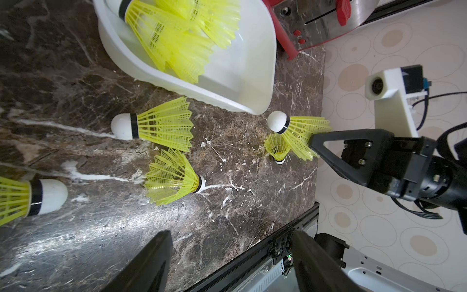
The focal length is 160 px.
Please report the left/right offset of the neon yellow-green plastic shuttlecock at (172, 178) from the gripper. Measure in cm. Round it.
Left: 8 cm.
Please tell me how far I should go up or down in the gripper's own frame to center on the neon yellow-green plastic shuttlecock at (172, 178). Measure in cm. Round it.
Down: 5 cm.
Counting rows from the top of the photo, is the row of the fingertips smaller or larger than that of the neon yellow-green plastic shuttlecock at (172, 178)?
Larger.
